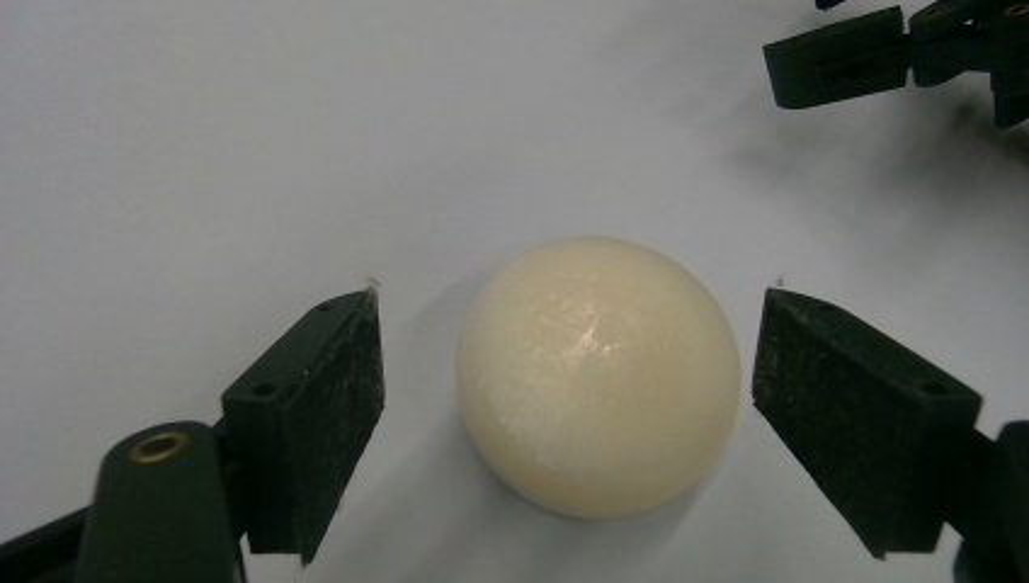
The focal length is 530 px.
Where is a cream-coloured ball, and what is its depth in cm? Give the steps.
Location: (598, 358)
Opposite edges: (457, 376), (738, 376)
Apparent size = 738 − 457 = 281 px
True size ≈ 6.3 cm
Depth = focal length × true size / apparent size = 530 × 6.3 / 281 = 11.9 cm
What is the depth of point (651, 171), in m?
0.196
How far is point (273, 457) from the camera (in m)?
0.065
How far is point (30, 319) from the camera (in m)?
0.152
